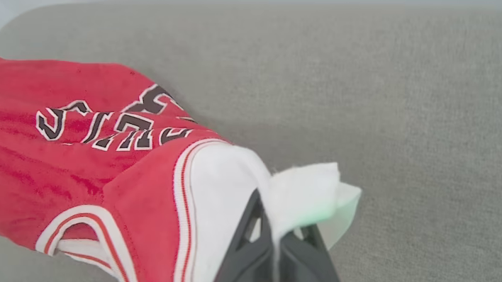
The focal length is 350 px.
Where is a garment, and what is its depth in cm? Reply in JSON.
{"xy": [49, 153], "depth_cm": 27.6}
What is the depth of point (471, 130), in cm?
29.8
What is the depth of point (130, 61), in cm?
46.1
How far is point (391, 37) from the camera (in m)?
0.36
